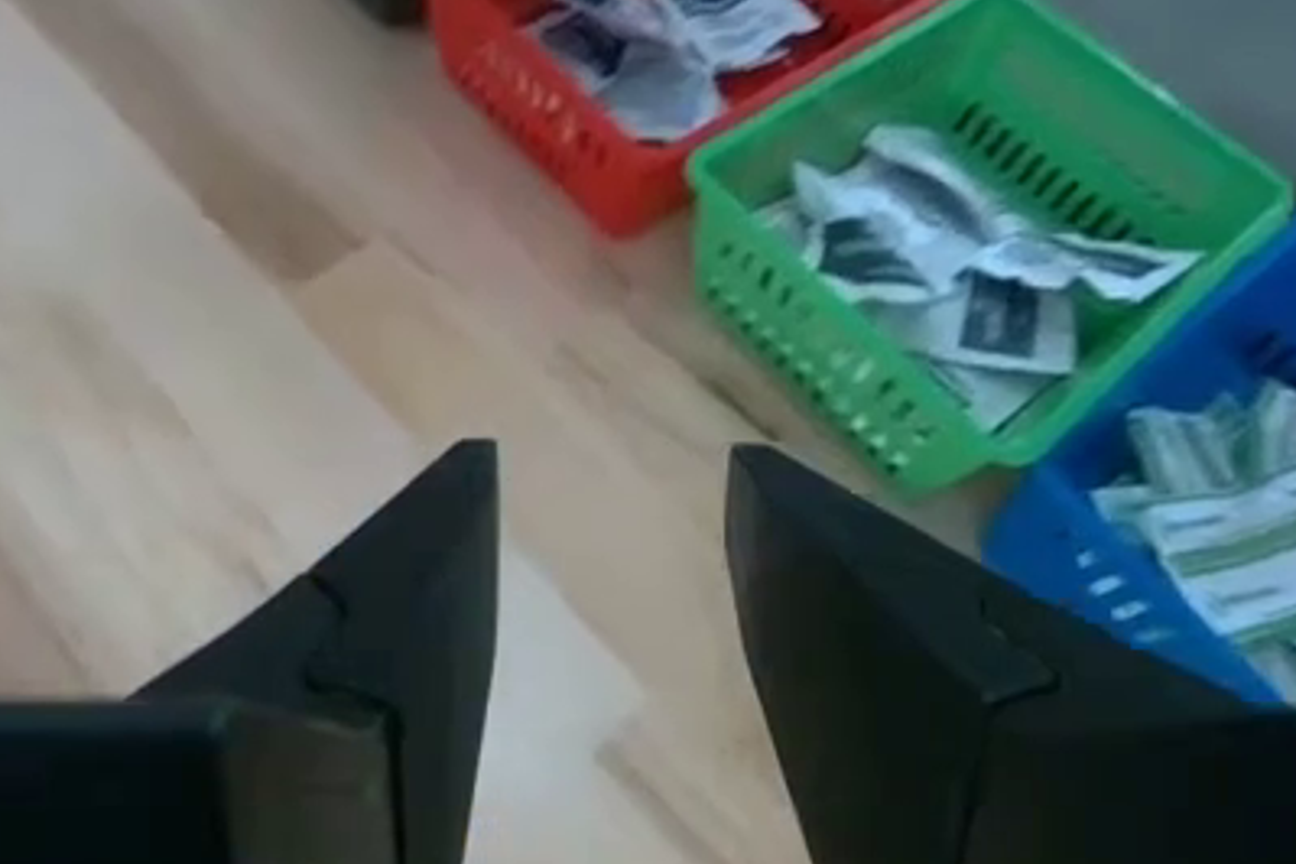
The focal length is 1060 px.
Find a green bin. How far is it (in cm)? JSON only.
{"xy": [1080, 138], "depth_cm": 34.2}
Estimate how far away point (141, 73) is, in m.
0.346
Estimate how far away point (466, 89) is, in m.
0.355
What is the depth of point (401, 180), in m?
0.337
